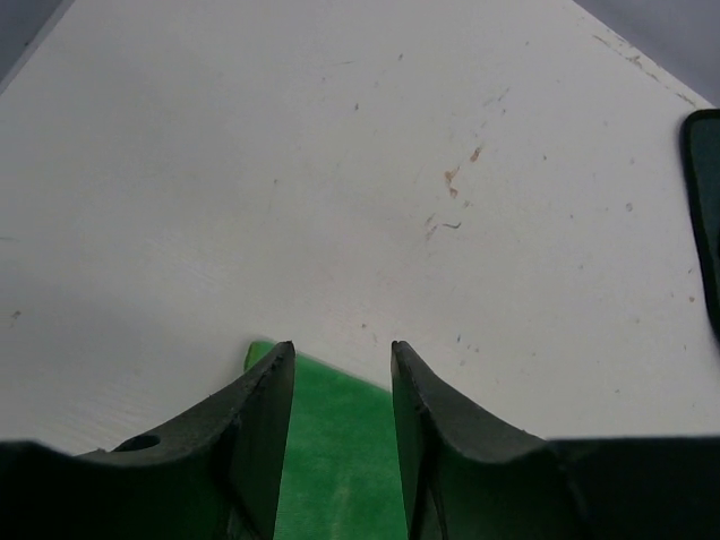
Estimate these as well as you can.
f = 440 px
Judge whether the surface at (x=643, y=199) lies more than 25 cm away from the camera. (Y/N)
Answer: Y
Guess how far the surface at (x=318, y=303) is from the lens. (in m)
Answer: Roughly 0.321 m
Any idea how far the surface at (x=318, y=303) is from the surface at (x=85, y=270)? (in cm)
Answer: Roughly 15.4 cm
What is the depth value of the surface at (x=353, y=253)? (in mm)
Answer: Roughly 332 mm
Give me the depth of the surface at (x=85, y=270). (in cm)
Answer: Roughly 28.6 cm
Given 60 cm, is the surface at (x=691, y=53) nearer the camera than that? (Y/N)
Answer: Y
